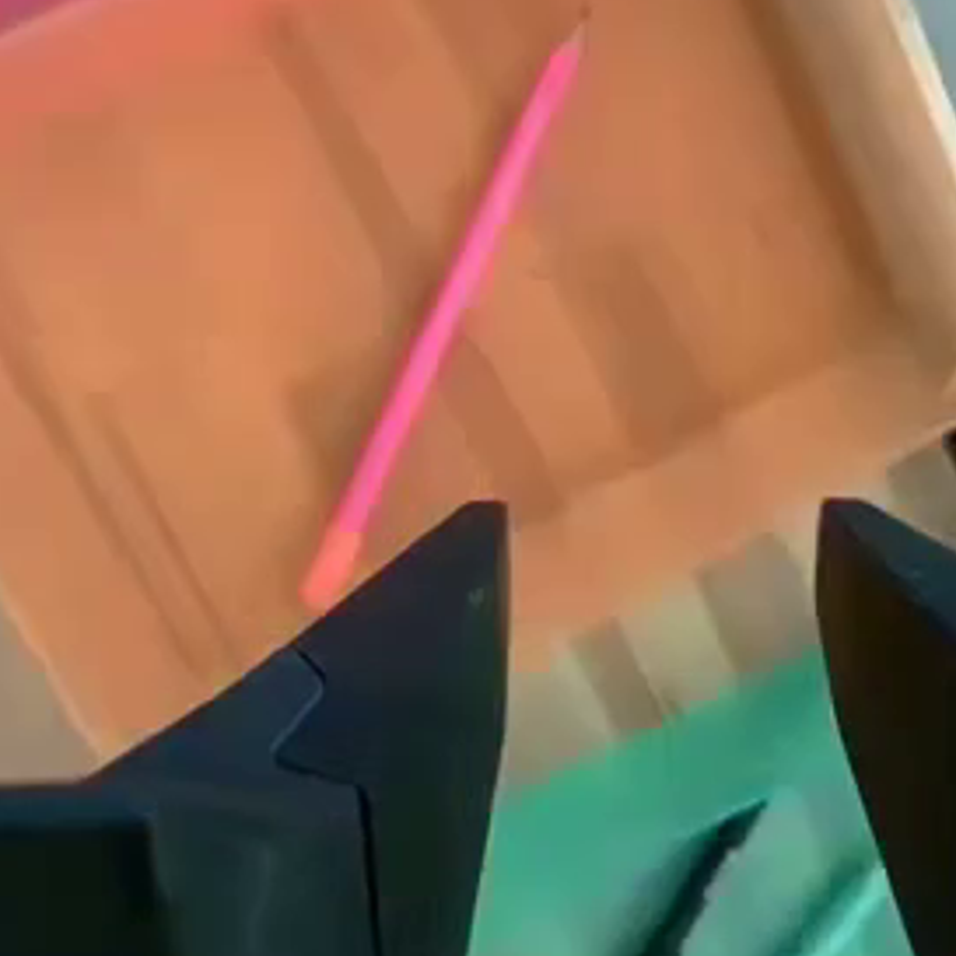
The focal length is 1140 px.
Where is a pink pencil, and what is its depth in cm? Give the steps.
Pixel: (414, 383)
Endpoints: (313, 607), (572, 32)
Span in the image = √((572 - 313)² + (607 - 32)²) = 631 px
Real span ≈ 18.6 cm
Distance = focal length · real span / span in the image = 1140 · 18.6 / 631 = 33.6 cm
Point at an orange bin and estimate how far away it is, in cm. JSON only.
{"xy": [117, 229], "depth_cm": 31.4}
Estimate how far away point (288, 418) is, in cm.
33.1
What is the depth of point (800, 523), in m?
0.37
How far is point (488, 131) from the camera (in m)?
0.33
